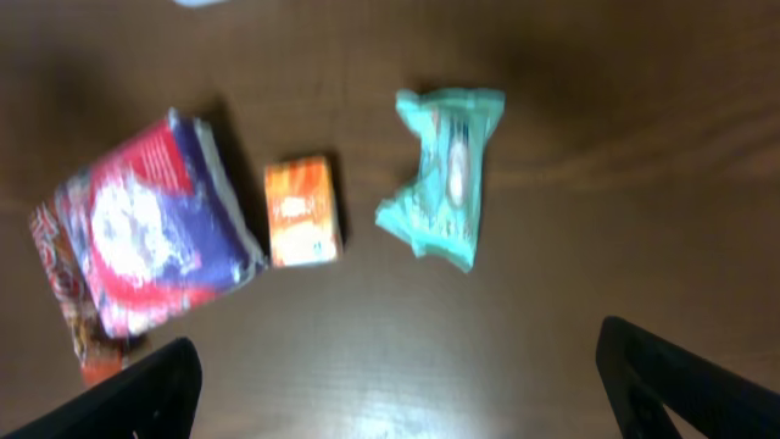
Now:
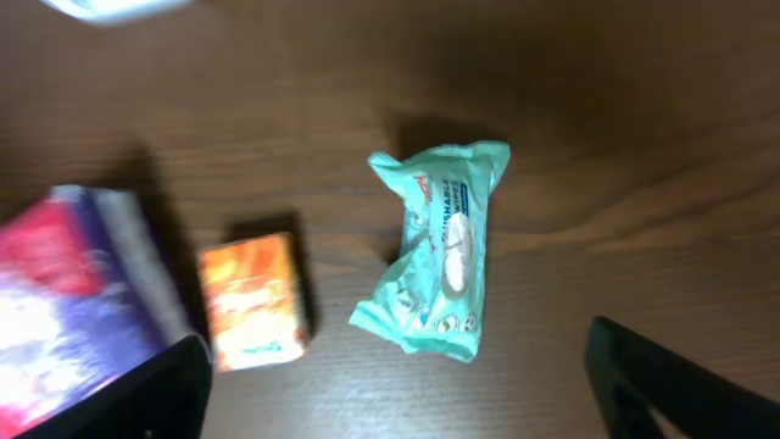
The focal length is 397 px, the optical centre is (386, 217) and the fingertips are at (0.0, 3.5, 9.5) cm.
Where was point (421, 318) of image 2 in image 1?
[429, 224]
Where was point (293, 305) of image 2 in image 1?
[331, 217]
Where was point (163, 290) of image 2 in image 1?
[233, 203]
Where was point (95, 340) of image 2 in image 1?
[189, 230]
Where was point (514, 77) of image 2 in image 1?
[510, 49]
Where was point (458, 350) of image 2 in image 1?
[458, 259]
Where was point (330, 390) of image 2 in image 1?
[358, 289]
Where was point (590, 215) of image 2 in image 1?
[566, 158]
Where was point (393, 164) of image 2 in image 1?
[413, 105]
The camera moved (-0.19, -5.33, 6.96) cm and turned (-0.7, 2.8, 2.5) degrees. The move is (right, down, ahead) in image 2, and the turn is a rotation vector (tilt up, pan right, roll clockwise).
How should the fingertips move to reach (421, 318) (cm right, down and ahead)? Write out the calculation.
Same point in image 1: (429, 224)
Lens distortion: small
Corrected for the turn = (429, 224) rotated by (0.7, -2.8, -2.5) degrees = (410, 218)
Parallax in y = 218 - 318 = -100 px
Pixels from centre = 218 - 217 = 1 px
Depth = (focal length × move down - pixels from centre × move ahead) / parallax = (397 × (-5.33) - 1 × 6.96) / (-100) = (-2116.01 - 6.96) / (-100) = -2122.97 / (-100) = 21.2 cm
Right of the camera = (x - centre x) × depth / focal length = (421 - 386) × 21.2 / 397 = 1.9 cm
Down from the camera = (y - centre y) × depth / focal length = (318 - 217) × 21.2 / 397 = 5.4 cm
From the fingertips = (right, down, depth) - fingertips = (1.9, 5.4, 21.2) - (0.0, 3.5, 9.5) = (1.9, 1.9, 11.7) cm
Between the fingers? no
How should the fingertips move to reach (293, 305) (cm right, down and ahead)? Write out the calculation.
Same point in image 1: (331, 217)
Lens distortion: small
Corrected for the turn = (331, 217) rotated by (0.7, -2.8, -2.5) degrees = (311, 215)
Parallax in y = 215 - 305 = -90 px
Pixels from centre = 215 - 217 = -2 px
Depth = (focal length × move down - pixels from centre × move ahead) / parallax = (397 × (-5.33) - (-2) × 6.96) / (-90) = (-2116.01 - (-13.92)) / (-90) = -2102.09 / (-90) = 23.4 cm
Right of the camera = (x - centre x) × depth / focal length = (293 - 386) × 23.4 / 397 = -5.5 cm
Down from the camera = (y - centre y) × depth / focal length = (305 - 217) × 23.4 / 397 = 5.2 cm
From the fingertips = (right, down, depth) - fingertips = (-5.5, 5.2, 23.4) - (0.0, 3.5, 9.5) = (-5.5, 1.7, 13.9) cm
Between the fingers? no
